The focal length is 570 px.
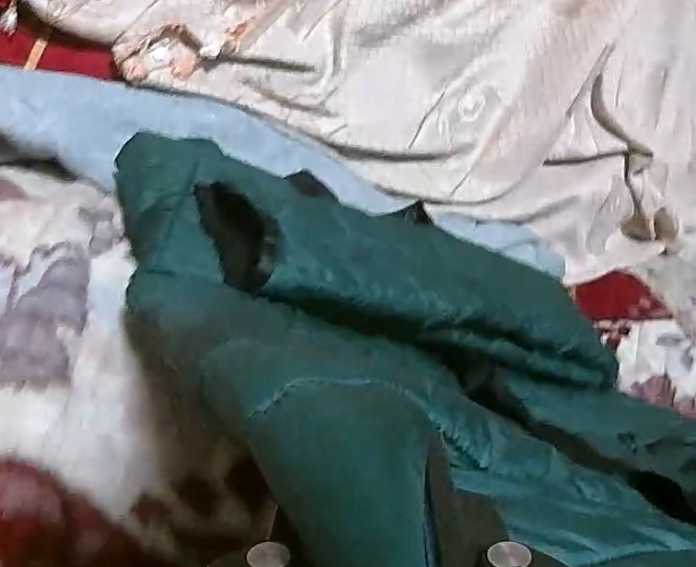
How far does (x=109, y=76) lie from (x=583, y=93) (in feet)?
2.058

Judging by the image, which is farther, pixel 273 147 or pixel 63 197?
pixel 273 147

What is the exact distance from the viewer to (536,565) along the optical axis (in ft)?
0.248

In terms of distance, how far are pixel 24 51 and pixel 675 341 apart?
889mm

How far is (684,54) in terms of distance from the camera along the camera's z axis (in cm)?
87.9

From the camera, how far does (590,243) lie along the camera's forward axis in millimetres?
835

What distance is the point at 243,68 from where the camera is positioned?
1.951 feet

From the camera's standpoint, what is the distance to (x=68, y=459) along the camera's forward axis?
0.244 metres

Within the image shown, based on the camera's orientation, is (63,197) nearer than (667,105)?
Yes

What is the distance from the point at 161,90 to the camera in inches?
21.81

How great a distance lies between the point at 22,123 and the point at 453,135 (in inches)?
20.77

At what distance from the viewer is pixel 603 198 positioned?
81.0 centimetres

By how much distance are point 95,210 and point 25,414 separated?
0.198 m

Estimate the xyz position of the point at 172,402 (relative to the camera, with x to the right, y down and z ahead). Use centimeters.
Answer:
(-9.8, 6.5, 30.0)

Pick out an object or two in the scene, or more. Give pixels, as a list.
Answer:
- jacket [409, 311]

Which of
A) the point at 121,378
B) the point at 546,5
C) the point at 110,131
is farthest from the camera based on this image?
the point at 546,5

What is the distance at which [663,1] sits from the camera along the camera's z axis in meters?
0.820

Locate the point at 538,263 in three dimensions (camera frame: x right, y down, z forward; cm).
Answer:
(25.1, -2.9, 72.2)
